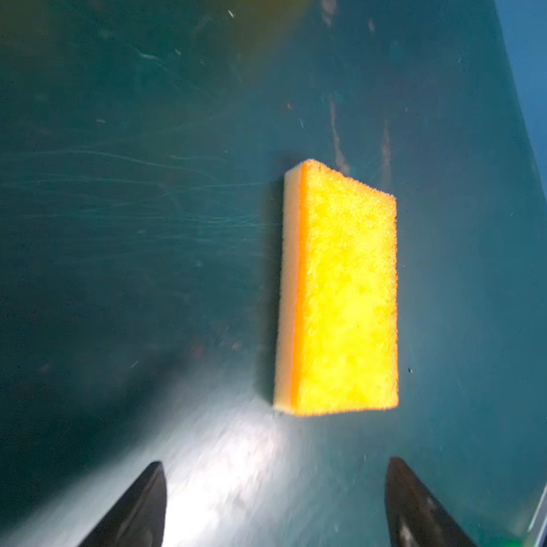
the sponge near (341,292) axial distance ahead of gripper (millimetres) ... 82
required lateral move for the sponge near (341,292) ... right
